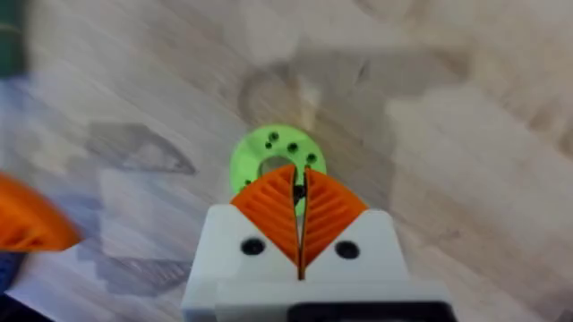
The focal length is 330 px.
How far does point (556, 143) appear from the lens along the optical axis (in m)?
0.297

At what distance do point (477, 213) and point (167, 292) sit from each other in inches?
13.16

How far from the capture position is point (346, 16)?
0.891ft

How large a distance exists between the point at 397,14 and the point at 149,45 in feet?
0.698

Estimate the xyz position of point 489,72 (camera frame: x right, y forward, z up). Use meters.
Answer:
(0.171, 0.281, 0.072)

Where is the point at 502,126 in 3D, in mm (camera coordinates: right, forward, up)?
(191, 295, 27)

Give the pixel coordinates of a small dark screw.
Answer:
(301,186)

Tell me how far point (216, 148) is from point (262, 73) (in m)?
0.084

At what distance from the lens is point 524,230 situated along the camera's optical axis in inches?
12.67

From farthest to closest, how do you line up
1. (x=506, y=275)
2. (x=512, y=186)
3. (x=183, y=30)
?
(x=506, y=275), (x=512, y=186), (x=183, y=30)

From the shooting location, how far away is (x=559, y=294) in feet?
1.112

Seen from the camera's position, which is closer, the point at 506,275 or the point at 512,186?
the point at 512,186

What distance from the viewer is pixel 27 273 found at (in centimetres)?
36.3

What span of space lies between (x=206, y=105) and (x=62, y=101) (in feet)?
0.452

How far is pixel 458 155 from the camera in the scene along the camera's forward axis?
0.304 m

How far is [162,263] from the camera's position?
35.2 cm

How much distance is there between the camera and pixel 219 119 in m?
0.305
